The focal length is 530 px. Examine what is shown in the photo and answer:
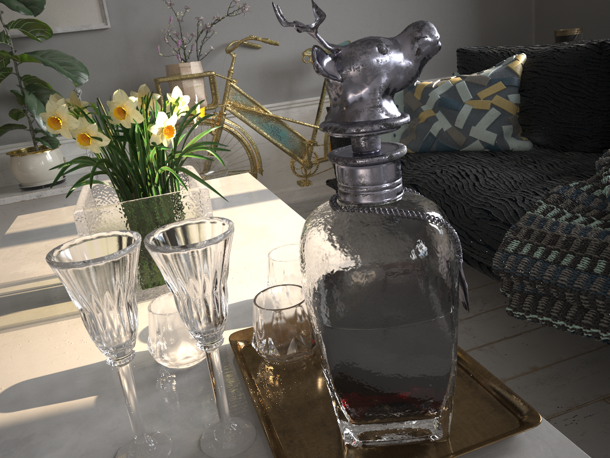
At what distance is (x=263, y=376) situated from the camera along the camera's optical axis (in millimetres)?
650

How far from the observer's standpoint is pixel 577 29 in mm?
2702

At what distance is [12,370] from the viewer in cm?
74

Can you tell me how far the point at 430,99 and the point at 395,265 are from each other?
71.4 inches

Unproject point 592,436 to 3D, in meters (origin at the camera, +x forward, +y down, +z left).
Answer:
(1.19, 0.45, -0.62)

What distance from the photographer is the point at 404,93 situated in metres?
2.22

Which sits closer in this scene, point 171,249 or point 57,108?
point 171,249

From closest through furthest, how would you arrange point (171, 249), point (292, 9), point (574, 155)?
point (171, 249)
point (574, 155)
point (292, 9)

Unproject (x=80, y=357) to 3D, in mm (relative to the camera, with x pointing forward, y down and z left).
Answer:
(752, 177, 311)

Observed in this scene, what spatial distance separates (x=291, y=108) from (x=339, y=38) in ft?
1.61

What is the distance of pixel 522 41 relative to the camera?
3.40 m

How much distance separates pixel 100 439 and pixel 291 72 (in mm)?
2647

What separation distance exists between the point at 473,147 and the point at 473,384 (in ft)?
5.23

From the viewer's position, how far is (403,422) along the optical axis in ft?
1.65

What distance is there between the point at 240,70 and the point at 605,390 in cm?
229

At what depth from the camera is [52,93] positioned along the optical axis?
2387mm

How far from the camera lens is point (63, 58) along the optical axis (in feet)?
7.86

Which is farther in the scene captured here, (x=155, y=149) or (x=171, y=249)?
(x=155, y=149)

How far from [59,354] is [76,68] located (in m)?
2.01

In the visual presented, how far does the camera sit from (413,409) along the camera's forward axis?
49cm

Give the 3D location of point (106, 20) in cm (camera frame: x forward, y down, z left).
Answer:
(259, -104, 99)

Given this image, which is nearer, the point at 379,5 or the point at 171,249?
the point at 171,249

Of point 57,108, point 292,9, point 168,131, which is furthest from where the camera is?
point 292,9
